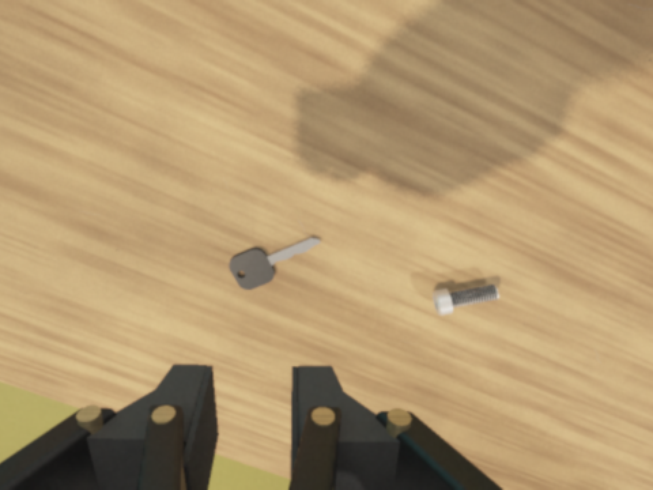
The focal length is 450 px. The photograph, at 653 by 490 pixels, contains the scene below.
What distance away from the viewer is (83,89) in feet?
0.596

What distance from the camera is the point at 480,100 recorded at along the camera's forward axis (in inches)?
7.71

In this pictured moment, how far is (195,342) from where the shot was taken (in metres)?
0.236

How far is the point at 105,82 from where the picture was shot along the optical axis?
0.595 feet

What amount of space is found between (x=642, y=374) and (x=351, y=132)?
0.687ft

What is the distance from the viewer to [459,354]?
24.9cm

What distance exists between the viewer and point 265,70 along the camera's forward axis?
0.184 metres

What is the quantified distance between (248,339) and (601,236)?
0.179 metres

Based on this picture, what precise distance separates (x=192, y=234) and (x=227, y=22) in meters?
0.094

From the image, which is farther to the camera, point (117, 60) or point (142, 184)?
point (142, 184)

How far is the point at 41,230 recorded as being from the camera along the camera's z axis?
8.08 inches

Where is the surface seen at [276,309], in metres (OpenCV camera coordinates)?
(-0.026, 0.033, 0.231)

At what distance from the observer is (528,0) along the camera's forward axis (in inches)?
7.16

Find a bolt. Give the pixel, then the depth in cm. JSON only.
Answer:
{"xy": [463, 298], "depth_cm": 22.4}

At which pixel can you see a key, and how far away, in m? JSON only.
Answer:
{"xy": [263, 263], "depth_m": 0.217}

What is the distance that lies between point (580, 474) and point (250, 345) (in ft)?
0.719

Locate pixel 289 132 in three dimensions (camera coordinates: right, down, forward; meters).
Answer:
(-0.017, -0.049, 0.195)
